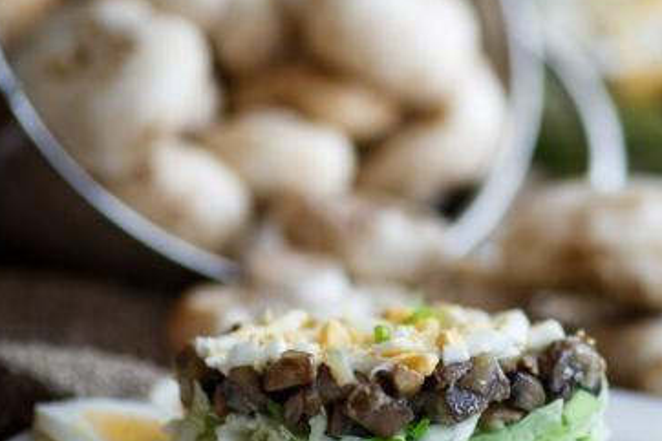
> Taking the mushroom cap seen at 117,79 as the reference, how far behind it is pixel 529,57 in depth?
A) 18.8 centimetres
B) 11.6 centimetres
B
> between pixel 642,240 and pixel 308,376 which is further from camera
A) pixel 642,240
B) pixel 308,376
A
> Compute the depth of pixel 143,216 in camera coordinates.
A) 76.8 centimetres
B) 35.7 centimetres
A
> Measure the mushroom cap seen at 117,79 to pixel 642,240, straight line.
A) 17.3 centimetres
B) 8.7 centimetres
A
